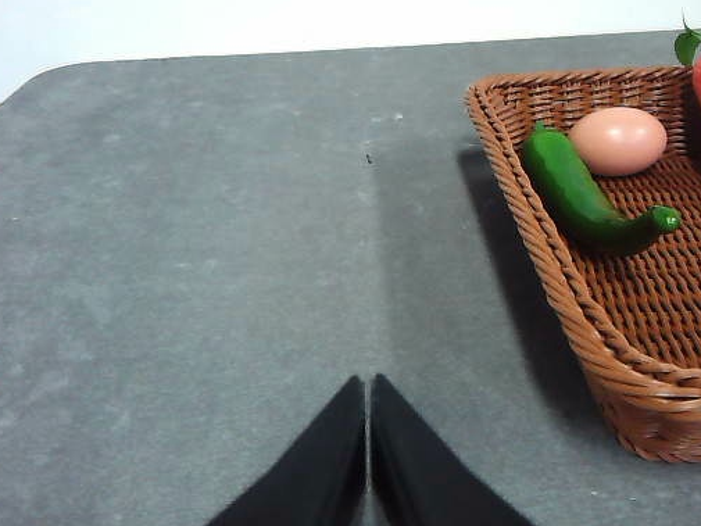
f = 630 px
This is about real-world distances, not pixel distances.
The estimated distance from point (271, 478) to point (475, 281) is 11 inches.
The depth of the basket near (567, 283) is 10 inches.
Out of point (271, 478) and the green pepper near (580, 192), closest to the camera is point (271, 478).
